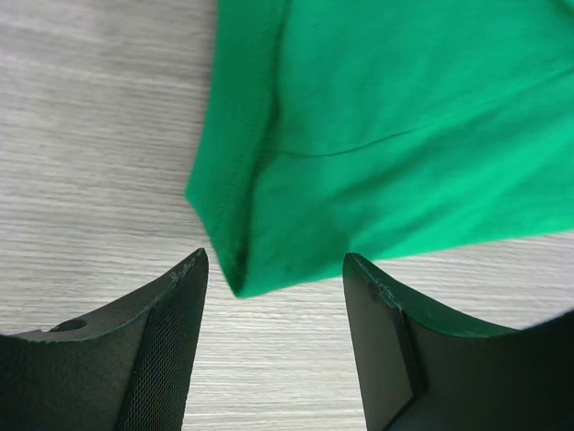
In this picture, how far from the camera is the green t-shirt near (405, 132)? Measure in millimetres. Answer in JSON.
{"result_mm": 146}
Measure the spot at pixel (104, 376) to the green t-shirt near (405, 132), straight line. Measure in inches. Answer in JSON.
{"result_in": 5.2}
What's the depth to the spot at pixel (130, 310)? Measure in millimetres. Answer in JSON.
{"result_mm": 86}
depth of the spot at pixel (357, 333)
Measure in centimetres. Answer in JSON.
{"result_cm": 12.4}
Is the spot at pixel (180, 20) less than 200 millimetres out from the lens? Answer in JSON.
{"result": true}
